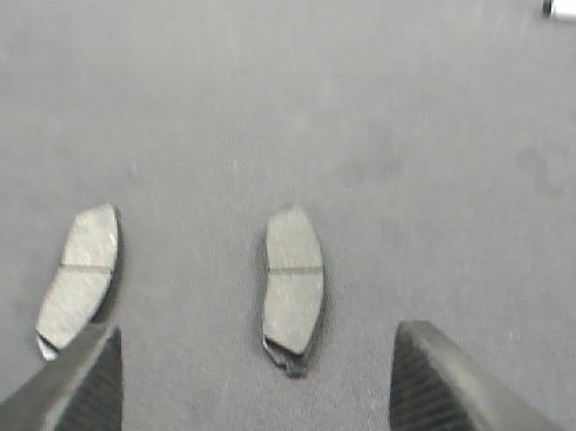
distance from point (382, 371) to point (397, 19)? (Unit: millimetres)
334

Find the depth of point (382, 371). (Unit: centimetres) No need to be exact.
38

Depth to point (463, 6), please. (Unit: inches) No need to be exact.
24

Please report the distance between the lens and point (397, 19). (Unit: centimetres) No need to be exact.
59

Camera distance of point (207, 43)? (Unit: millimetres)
575

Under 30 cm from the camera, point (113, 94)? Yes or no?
No.

